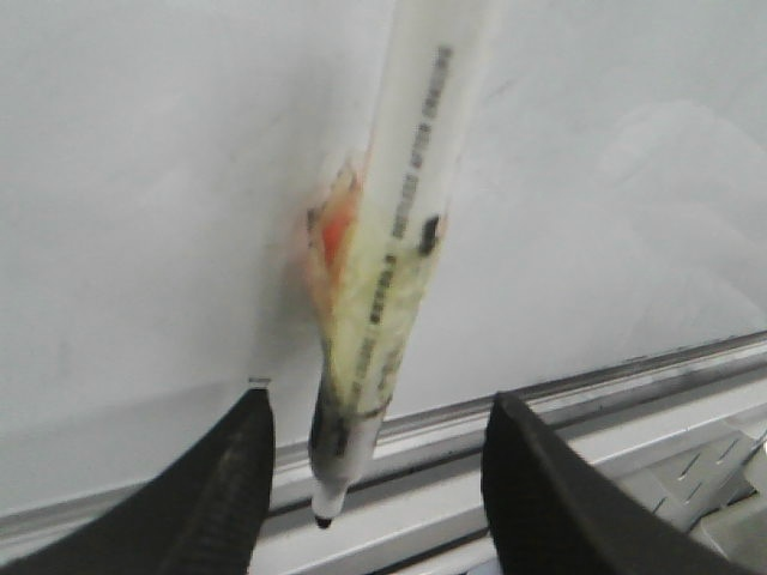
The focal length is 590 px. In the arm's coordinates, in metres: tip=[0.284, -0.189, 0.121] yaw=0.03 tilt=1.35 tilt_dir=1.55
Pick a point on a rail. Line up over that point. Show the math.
Rail: at (623, 377)
Going straight down, the gripper lands at: (382, 431)
Offset right in the picture ≈ 0.103 m
Offset up in the picture ≈ 0.080 m
Picture right, in the arm's axes = (cos(yaw), sin(yaw)) = (cos(0.03), sin(0.03)) = (1.000, 0.030)
Picture up, in the arm's axes = (-sin(yaw), cos(yaw)) = (-0.030, 1.000)
Move = offset right × picture right + offset up × picture up = 0.103 × (1.000, 0.030) + 0.080 × (-0.030, 1.000) = (0.101, 0.083) m
Target = tip + move = (0.284, -0.189) + (0.101, 0.083) = (0.385, -0.106) m
Distance to move = √(0.101² + 0.083²) = 0.131 m
Already lined up (within 0.02 m)? 0.131 ≥ 0.02, so no
